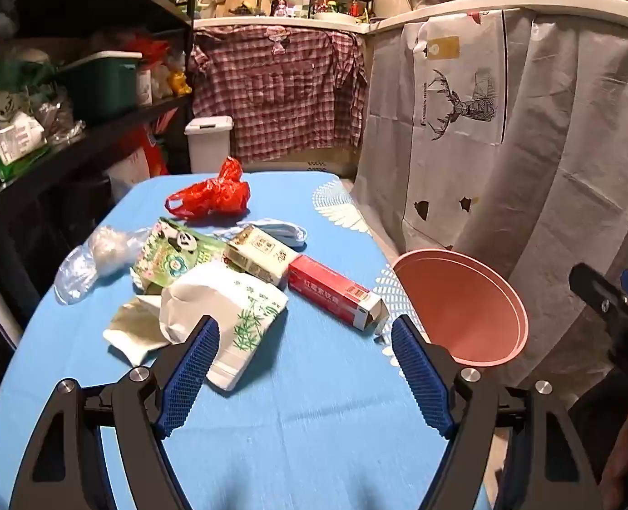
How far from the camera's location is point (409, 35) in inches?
24.17

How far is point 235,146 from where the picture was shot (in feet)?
3.949

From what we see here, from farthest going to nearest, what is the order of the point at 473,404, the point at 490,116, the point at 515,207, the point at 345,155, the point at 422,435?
the point at 345,155
the point at 490,116
the point at 515,207
the point at 422,435
the point at 473,404

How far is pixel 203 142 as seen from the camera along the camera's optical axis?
979 millimetres

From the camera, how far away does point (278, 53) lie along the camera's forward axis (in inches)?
39.32

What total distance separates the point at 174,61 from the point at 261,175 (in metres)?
0.879

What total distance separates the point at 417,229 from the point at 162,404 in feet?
2.635

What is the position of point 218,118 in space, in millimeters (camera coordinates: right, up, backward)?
(-412, 590, -1060)

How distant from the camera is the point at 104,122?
435 mm

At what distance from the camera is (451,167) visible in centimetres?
60.1

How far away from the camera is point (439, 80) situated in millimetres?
533

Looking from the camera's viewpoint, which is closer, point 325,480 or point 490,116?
point 325,480

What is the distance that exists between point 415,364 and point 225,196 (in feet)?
1.219

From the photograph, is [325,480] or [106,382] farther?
[106,382]

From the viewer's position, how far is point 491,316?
1.398 ft

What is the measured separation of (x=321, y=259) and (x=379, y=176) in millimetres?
779

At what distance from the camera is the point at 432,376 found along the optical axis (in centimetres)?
7.7

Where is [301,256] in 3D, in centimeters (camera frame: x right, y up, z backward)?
(-1.4, -0.1, -31.8)

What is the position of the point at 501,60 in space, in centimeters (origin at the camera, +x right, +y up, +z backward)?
(38.5, 38.8, -36.5)

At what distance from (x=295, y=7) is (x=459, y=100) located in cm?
153.8

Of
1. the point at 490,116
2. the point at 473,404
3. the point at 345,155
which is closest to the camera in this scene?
the point at 473,404

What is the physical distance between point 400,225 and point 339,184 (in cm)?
39.5

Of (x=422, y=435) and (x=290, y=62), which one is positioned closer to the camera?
(x=422, y=435)
